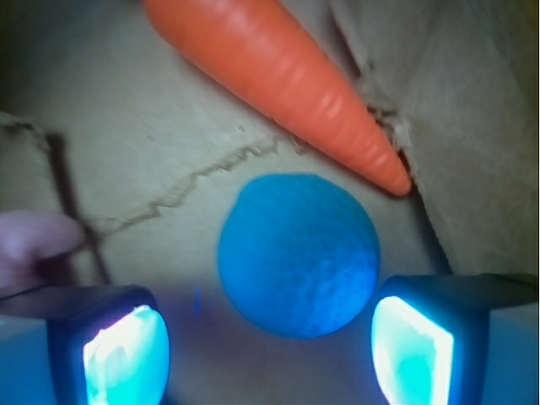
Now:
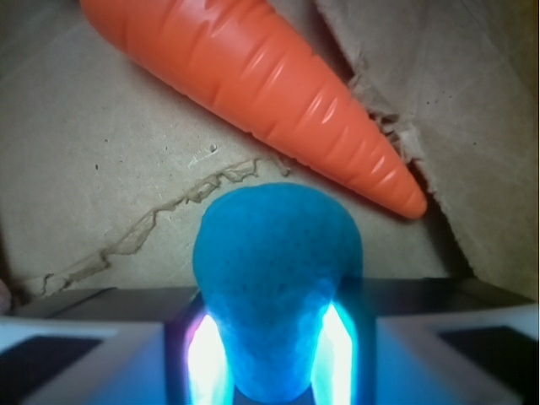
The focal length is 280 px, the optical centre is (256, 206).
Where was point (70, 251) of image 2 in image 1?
[129, 202]
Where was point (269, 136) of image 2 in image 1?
[288, 123]
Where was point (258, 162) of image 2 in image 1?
[279, 142]
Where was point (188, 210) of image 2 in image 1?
[219, 176]
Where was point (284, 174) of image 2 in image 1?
[299, 152]
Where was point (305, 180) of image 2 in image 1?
[315, 158]
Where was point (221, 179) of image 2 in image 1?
[247, 153]
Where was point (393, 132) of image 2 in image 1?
[389, 123]
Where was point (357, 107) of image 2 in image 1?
[358, 103]
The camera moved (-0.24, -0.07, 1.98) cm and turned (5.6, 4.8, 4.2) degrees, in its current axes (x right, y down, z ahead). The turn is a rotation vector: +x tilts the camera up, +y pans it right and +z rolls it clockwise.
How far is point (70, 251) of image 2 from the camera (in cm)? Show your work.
Match in image 1: (129, 202)
Lens distortion: too large to triangulate
Depth: about 7.0 cm
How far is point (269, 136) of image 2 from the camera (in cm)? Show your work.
Match in image 1: (288, 123)
Lens distortion: small
With the camera's turn undone = (288, 123) rotated by (-5.6, -4.8, -4.2) degrees = (259, 151)
Disparity in y = 151 - 136 = 15 px
Pixels from centre = 151 - 206 = -55 px
Depth = (focal length * move down - pixels from centre * move ahead) / disparity = (280 * (-0.07) - (-55) * 1.98) / 15 = (-19.6 - (-108.9)) / 15 = 89.3 / 15 = 6.0 cm
